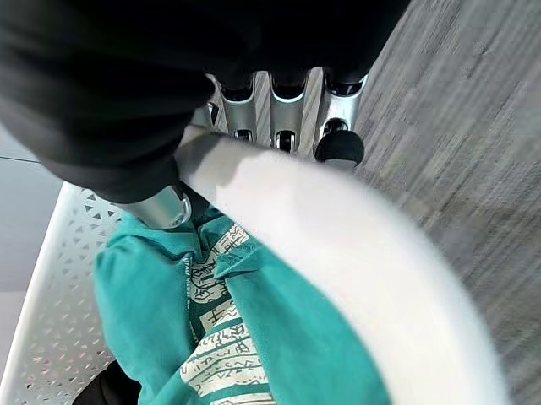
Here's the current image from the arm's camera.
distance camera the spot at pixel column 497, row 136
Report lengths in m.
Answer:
0.588 m.
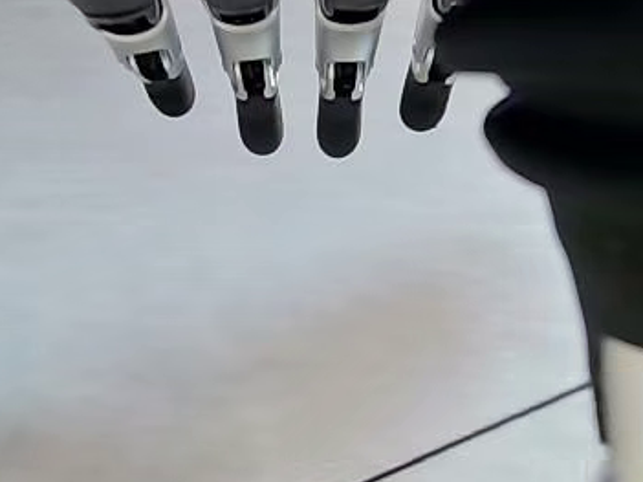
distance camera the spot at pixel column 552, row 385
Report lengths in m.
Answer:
0.577 m.
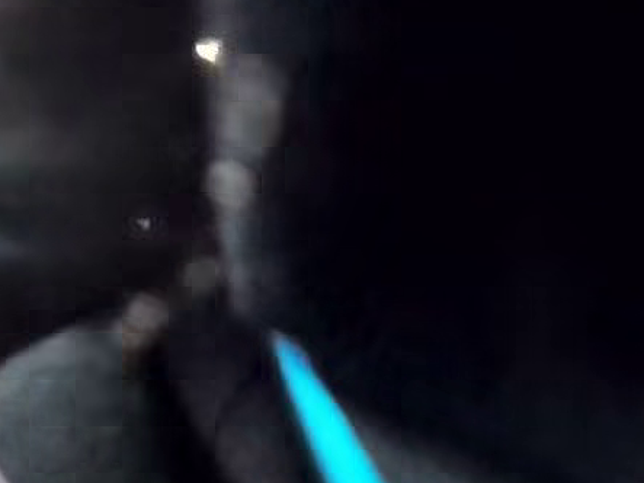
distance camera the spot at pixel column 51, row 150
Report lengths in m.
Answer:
0.080 m.
